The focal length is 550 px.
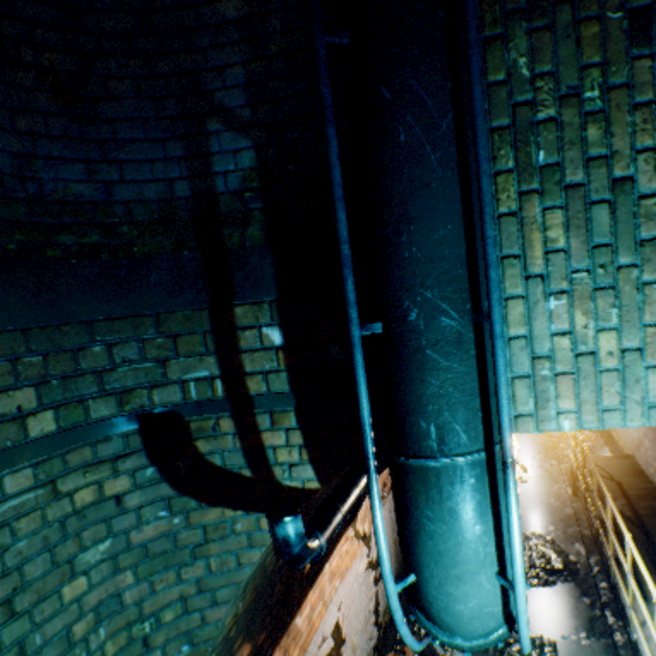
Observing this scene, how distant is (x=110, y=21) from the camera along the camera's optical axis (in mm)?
2721

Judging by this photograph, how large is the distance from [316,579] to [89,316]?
348 centimetres

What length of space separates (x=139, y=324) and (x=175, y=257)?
0.37 metres

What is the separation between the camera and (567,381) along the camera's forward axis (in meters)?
2.25

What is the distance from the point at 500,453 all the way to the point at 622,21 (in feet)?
5.62

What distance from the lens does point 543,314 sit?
7.38ft

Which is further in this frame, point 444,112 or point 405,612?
point 405,612

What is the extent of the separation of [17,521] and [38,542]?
0.14m

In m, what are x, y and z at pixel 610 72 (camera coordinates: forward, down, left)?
(2.09, -0.99, -1.11)

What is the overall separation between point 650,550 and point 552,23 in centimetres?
829

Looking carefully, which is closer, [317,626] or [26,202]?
[26,202]

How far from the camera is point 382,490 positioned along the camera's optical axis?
761 cm

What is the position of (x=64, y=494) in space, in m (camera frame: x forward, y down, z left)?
(2.51, 0.74, 1.14)

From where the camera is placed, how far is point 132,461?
9.07 feet

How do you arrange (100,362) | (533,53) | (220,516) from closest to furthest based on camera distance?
1. (533,53)
2. (100,362)
3. (220,516)

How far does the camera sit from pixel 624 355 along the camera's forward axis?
2.16 metres

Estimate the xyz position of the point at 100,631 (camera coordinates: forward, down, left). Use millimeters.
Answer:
(2589, 1409, 1036)

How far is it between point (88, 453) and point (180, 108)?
5.45ft

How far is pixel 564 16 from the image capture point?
2.13 metres

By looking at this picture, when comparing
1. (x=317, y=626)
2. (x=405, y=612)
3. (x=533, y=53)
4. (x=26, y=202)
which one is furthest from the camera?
(x=405, y=612)

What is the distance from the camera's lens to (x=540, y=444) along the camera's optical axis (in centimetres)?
1639

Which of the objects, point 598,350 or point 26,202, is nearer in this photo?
point 598,350

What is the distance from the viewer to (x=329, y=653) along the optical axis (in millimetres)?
5073
